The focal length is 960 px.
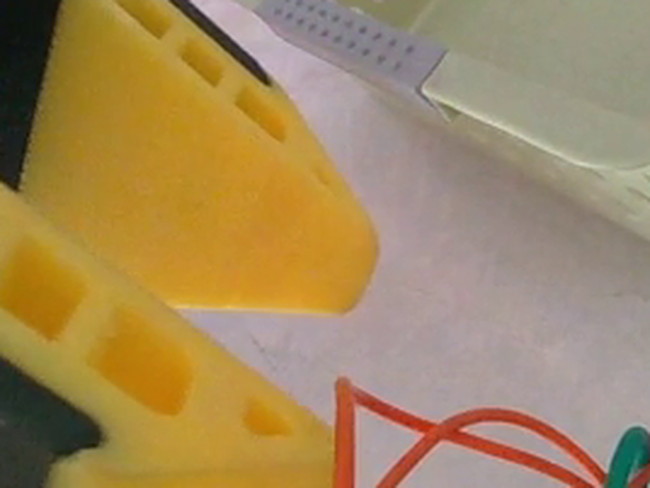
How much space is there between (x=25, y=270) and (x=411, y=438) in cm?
18.3

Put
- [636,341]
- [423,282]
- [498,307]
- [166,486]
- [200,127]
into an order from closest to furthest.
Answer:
[166,486] < [200,127] < [636,341] < [498,307] < [423,282]

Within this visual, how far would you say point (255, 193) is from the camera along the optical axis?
145mm

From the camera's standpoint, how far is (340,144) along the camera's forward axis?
13.52 inches

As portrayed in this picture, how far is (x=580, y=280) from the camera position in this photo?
0.25 meters

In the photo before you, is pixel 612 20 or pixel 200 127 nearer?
pixel 200 127

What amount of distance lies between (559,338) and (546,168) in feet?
0.14

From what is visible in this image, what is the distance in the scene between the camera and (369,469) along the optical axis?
260 millimetres

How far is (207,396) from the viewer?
9.1 centimetres

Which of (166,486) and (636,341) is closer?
(166,486)

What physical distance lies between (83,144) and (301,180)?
0.03m

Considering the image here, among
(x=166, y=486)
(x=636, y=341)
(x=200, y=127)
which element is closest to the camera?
(x=166, y=486)

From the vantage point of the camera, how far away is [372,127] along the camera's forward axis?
0.34m

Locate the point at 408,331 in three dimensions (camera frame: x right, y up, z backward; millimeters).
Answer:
(24, -25, -277)

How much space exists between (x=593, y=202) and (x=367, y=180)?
0.322 ft

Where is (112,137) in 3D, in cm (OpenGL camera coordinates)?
(-3.2, 1.6, -14.4)

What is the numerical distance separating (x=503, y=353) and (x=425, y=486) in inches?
1.59

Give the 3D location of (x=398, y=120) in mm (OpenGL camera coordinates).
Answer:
(25, 43, -329)

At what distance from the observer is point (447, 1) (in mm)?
343

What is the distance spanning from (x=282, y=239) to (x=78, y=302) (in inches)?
2.39

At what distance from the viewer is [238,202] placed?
0.480 ft

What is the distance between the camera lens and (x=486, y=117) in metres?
0.18
